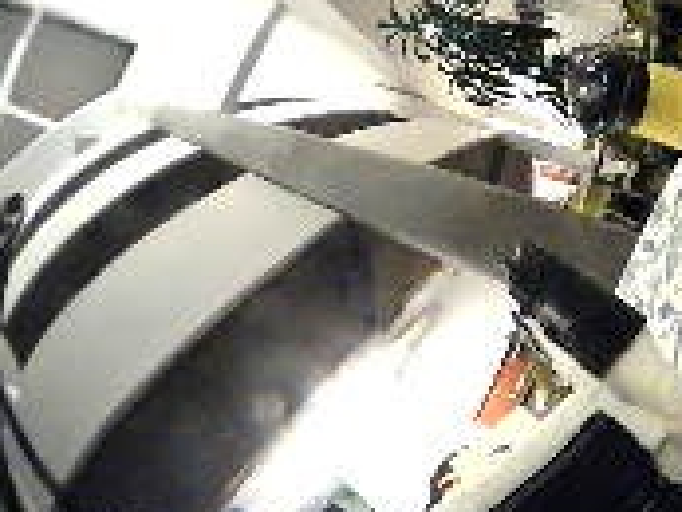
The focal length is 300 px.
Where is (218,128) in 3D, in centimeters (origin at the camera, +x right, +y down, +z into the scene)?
(-148.1, -141.8, 330.3)

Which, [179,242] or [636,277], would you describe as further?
[179,242]

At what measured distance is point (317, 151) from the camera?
2471 millimetres

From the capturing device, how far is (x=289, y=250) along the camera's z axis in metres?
2.173

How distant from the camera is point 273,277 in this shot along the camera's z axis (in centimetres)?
207.7

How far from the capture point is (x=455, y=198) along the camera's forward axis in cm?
180.1

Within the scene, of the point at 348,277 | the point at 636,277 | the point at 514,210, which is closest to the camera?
the point at 636,277

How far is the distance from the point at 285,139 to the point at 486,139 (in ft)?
8.464

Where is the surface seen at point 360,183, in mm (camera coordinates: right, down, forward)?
(135, -536, 2205)

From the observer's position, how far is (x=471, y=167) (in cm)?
337.8

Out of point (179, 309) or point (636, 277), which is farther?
point (179, 309)

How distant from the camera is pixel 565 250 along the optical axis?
1.392 m

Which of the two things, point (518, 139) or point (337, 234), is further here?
point (518, 139)

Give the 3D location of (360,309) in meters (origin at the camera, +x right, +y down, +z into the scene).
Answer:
(0.180, 0.520, 2.969)

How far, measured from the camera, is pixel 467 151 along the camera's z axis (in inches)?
124.08

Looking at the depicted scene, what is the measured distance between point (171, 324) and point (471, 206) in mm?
2041

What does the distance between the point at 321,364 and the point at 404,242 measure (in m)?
1.573

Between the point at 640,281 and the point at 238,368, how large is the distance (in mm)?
2357

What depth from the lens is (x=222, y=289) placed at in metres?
2.017

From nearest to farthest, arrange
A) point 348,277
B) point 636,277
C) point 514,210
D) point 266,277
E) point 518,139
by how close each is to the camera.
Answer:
point 636,277
point 514,210
point 266,277
point 348,277
point 518,139

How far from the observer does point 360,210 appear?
7.163 ft

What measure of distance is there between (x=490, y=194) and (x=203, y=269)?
202.3 centimetres

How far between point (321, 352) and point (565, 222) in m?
2.318
